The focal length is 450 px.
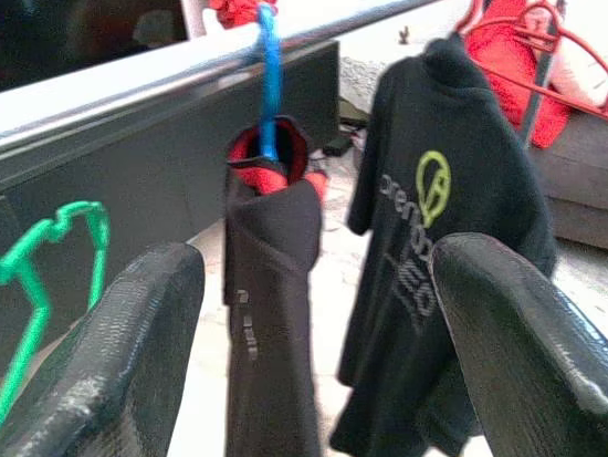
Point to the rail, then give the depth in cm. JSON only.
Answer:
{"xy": [101, 86], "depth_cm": 15.6}

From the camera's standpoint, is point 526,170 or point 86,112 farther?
point 526,170

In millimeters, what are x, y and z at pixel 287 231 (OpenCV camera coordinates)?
(-10, 2, 271)

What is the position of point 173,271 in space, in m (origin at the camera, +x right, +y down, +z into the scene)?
(-0.024, 0.008, 0.082)

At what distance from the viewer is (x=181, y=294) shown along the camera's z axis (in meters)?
0.08

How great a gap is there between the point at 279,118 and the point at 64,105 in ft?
0.47

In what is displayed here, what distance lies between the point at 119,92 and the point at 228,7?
47.93 inches

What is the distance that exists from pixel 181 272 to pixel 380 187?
54.5 centimetres

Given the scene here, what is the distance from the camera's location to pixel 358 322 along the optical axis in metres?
0.69

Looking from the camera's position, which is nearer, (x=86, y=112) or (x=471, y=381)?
(x=471, y=381)

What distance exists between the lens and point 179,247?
95 mm

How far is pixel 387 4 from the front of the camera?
0.28 metres

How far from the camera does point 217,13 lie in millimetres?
1244

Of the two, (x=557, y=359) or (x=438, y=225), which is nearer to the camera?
(x=557, y=359)

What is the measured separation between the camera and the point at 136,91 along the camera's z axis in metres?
0.17

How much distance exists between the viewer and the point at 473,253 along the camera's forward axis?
0.09 meters

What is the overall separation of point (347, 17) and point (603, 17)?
1037 millimetres

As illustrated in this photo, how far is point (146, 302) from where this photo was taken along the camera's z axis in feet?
0.23
